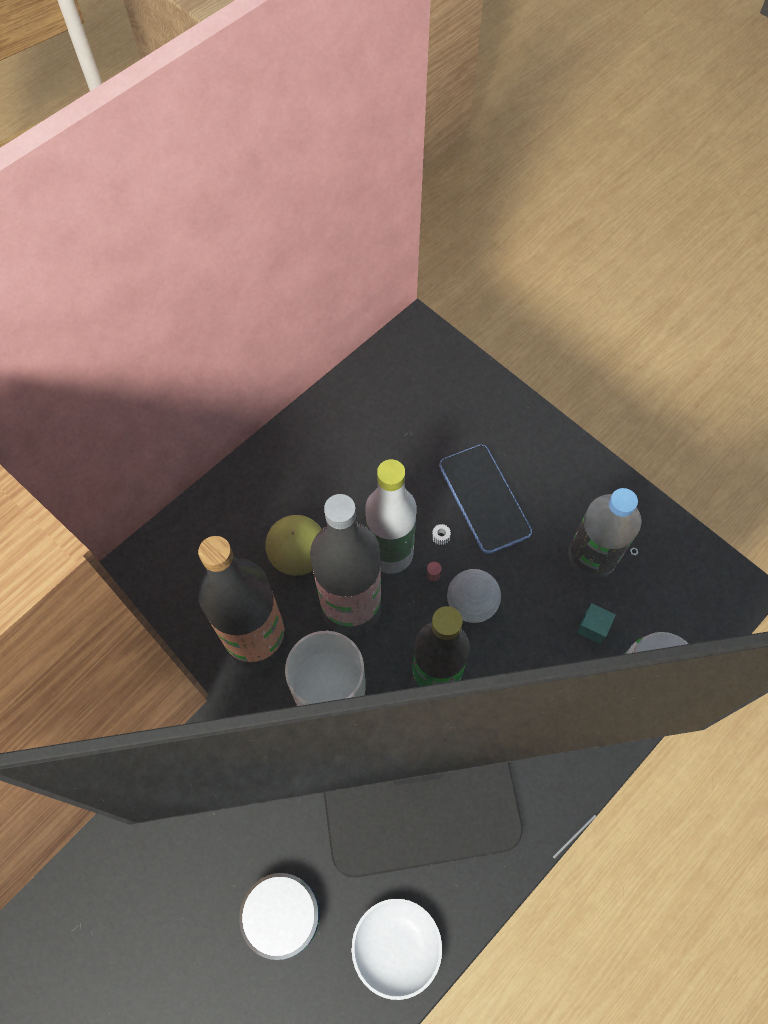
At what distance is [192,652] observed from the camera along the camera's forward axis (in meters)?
1.095

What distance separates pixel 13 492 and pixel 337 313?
24.90 inches

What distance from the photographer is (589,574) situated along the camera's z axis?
1.125 metres

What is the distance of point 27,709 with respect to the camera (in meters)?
0.720

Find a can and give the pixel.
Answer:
[279, 916]

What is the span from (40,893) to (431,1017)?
805 mm

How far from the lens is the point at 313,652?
3.537 feet

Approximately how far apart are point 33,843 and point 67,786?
336mm

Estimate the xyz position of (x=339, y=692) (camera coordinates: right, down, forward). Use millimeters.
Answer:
(-54, 221, 1070)

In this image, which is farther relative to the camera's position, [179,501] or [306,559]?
[179,501]

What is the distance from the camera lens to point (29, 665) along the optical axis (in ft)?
2.218

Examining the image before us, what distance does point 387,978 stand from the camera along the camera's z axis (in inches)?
36.97

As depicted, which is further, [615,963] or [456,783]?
[615,963]

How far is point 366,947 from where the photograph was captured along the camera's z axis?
95.1cm

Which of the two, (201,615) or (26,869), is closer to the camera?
(26,869)

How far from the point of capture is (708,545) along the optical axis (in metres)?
1.152

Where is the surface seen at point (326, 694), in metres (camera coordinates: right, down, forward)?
(-0.070, 0.223, 1.069)

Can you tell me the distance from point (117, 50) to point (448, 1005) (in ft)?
8.233
